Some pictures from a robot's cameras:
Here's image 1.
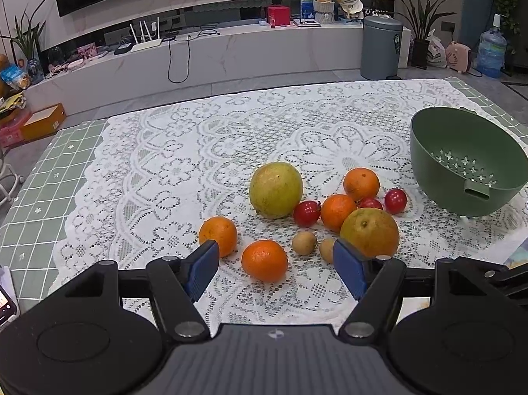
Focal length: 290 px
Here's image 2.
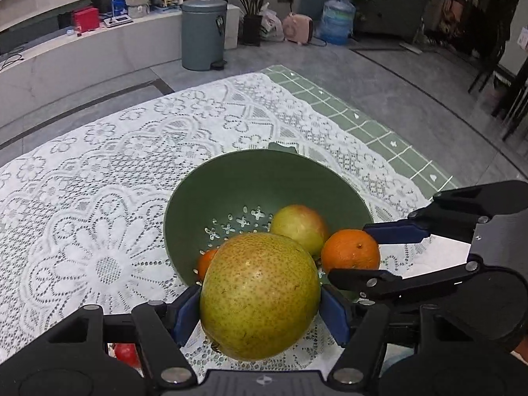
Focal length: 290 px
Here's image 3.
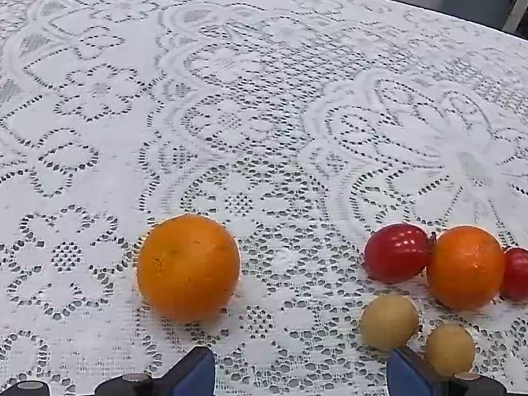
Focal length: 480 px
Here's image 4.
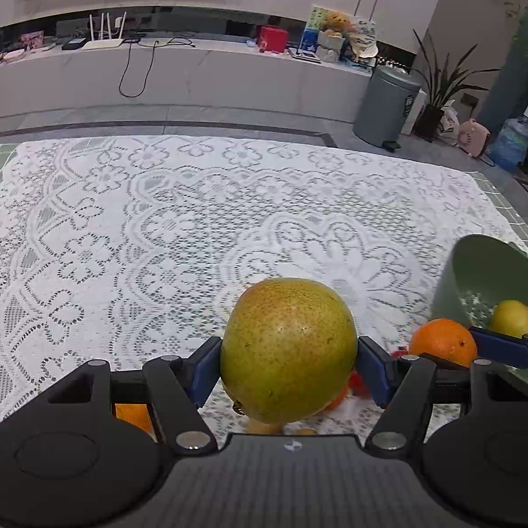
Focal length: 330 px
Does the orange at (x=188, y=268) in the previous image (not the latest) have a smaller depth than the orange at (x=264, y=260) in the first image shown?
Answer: Yes
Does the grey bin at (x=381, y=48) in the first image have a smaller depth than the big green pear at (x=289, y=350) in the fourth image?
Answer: No
